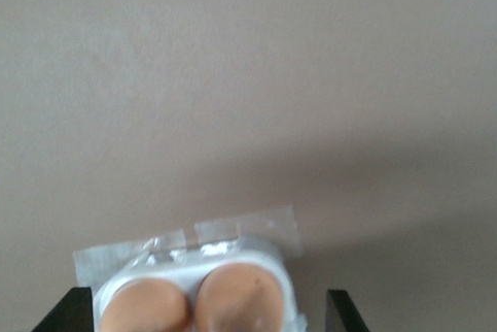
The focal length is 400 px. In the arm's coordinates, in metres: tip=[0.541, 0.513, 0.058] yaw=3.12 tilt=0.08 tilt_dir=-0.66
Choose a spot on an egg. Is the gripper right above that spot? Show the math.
Egg: pixel (146, 319)
Where the gripper would land: (218, 279)
Error right in the picture ≈ -0.032 m
Error up in the picture ≈ -0.015 m
Picture right, in the arm's axes = (cos(yaw), sin(yaw)) = (cos(3.12), sin(3.12)) = (-1.000, 0.022)
Picture up, in the arm's axes = (-sin(yaw), cos(yaw)) = (-0.022, -1.000)
Move = error right * picture right + error up * picture up = -0.032 * (-1.000, 0.022) + (-0.015) * (-0.022, -1.000) = (0.032, 0.014) m
Goal = tip + move = (0.541, 0.513) + (0.032, 0.014) = (0.573, 0.527) m
Distance to move = sqrt(0.032^2 + 0.014^2) = 0.035 m
Lined up (within 0.02 m)? 0.035 >= 0.02, so no
